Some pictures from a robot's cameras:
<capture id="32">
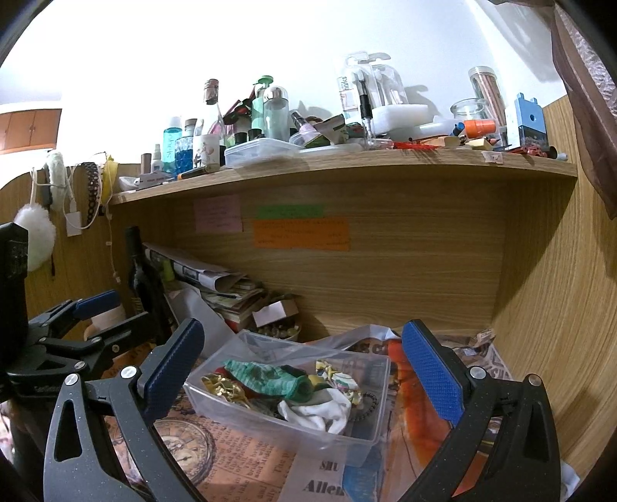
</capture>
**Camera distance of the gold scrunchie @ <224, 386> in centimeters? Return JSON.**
{"answer_cm": 25.5}

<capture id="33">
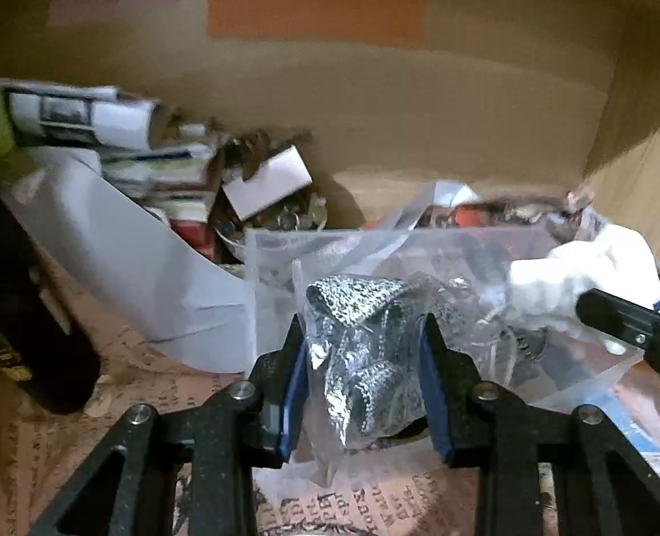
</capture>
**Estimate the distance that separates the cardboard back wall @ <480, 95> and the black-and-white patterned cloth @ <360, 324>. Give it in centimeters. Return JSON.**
{"answer_cm": 34.8}

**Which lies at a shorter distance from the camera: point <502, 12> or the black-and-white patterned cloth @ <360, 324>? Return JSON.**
{"answer": "black-and-white patterned cloth @ <360, 324>"}

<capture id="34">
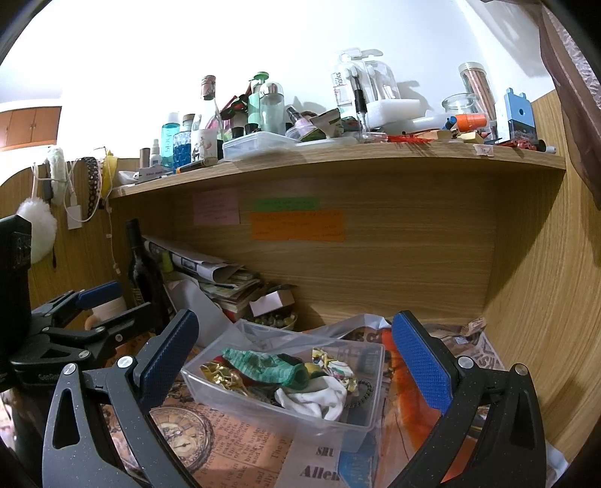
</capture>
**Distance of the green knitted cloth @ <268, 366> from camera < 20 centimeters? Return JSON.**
{"answer": false}

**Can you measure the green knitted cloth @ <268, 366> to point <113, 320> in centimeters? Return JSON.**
{"answer_cm": 21.7}

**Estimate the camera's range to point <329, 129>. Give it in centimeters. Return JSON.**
{"answer_cm": 20.1}

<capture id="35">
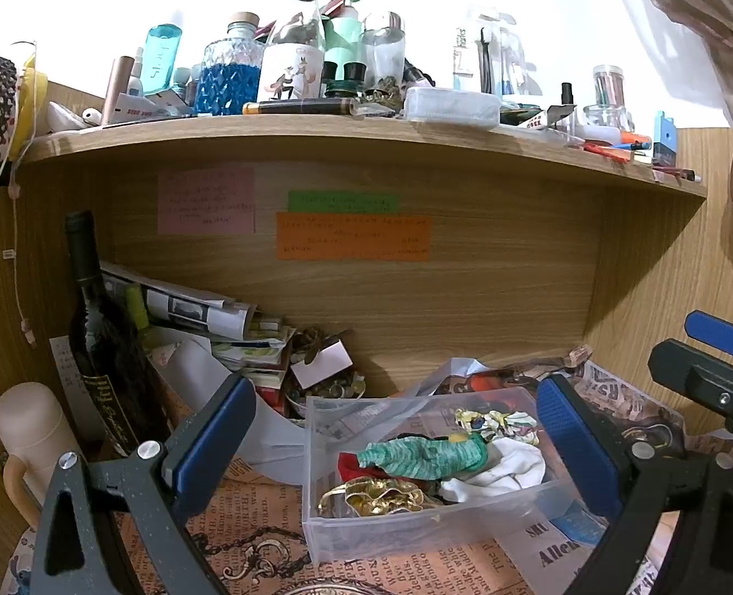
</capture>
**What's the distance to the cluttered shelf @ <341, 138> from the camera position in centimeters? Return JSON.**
{"answer_cm": 21.4}

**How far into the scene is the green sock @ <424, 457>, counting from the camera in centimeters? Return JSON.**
{"answer_cm": 25.1}

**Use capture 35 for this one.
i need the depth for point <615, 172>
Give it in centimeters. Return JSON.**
{"answer_cm": 23.2}

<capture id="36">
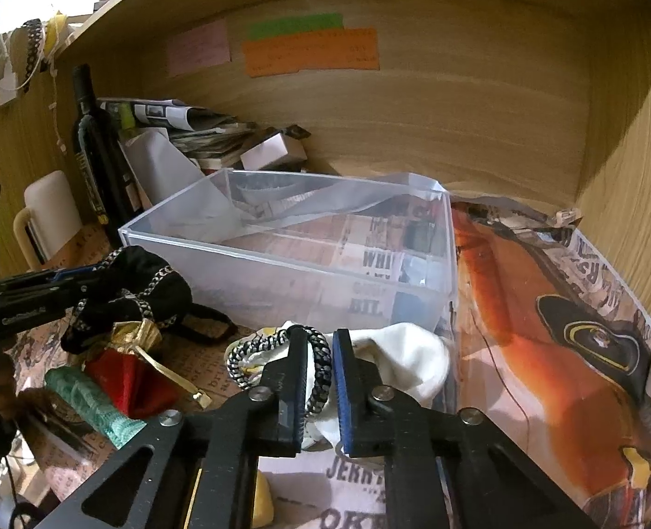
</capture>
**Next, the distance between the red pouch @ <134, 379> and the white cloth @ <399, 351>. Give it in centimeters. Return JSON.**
{"answer_cm": 13.9}

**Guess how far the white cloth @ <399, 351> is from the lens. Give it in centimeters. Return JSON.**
{"answer_cm": 12.4}

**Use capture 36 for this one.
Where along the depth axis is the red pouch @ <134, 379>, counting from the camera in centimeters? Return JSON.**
{"answer_cm": 12.1}

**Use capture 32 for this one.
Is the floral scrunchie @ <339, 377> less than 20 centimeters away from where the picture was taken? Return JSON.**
{"answer": false}

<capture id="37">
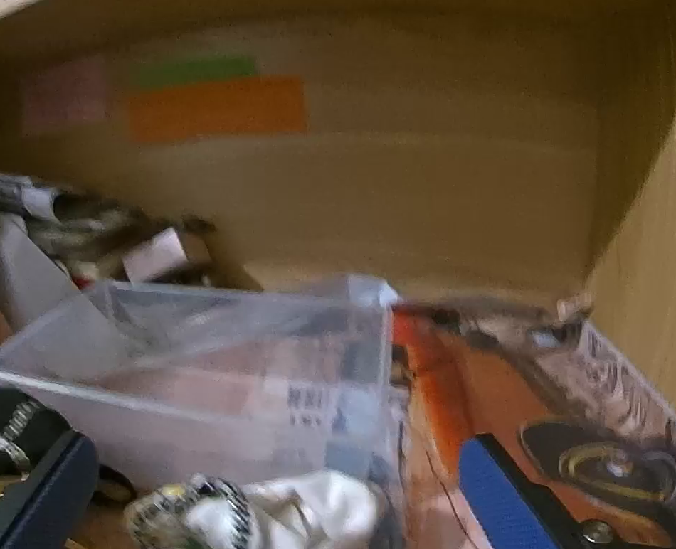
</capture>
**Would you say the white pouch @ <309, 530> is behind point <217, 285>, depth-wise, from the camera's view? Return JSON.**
{"answer": false}

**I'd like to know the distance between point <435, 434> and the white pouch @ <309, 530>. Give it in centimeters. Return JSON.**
{"answer_cm": 16.6}

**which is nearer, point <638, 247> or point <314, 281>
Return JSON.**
{"answer": "point <638, 247>"}

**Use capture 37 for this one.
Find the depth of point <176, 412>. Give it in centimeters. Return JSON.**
{"answer_cm": 19.9}

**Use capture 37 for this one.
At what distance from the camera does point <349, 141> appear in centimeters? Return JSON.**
{"answer_cm": 44.0}

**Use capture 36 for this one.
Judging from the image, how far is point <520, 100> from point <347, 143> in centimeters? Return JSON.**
{"answer_cm": 26.8}

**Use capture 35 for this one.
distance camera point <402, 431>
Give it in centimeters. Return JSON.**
{"answer_cm": 40.5}

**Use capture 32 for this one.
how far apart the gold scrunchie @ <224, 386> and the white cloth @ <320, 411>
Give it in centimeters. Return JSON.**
{"answer_cm": 12.3}

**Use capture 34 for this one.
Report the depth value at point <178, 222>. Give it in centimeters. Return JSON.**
{"answer_cm": 59.3}

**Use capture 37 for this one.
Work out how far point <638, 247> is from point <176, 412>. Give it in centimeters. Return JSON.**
{"answer_cm": 38.6}

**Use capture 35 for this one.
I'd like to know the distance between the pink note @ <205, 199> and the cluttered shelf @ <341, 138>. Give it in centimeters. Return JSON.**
{"answer_cm": 27.5}

